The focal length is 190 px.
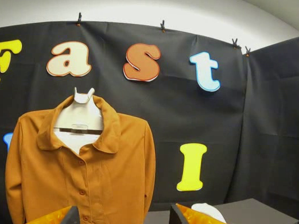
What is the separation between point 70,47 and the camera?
35.54 inches

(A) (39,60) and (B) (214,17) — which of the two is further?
(B) (214,17)

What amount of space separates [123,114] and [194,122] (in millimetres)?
591

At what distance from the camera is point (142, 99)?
97.0 cm

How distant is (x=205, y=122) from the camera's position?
1045 millimetres

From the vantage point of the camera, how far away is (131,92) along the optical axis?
960 mm

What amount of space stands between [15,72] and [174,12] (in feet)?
3.58

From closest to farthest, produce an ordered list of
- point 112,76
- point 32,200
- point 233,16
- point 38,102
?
point 32,200 < point 38,102 < point 112,76 < point 233,16

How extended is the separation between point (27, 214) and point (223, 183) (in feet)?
3.56

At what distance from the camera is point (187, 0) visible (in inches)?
46.51

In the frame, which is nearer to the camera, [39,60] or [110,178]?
[110,178]

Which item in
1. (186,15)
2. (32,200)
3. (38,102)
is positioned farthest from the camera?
(186,15)

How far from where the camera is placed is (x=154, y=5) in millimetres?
1102

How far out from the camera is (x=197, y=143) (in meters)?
1.02

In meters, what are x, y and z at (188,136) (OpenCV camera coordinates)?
(0.216, 0.147, 1.009)

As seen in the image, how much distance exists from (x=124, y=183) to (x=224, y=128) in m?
0.81

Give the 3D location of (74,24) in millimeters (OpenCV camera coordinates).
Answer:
(-420, -607, 938)

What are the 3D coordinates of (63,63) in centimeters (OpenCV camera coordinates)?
(-43.9, -30.4, 88.1)

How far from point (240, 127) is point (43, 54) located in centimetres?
126.7

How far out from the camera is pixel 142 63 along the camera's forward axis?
99.1cm

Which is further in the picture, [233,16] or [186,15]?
[233,16]

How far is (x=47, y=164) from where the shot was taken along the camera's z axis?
43.5cm

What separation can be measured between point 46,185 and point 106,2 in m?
1.23
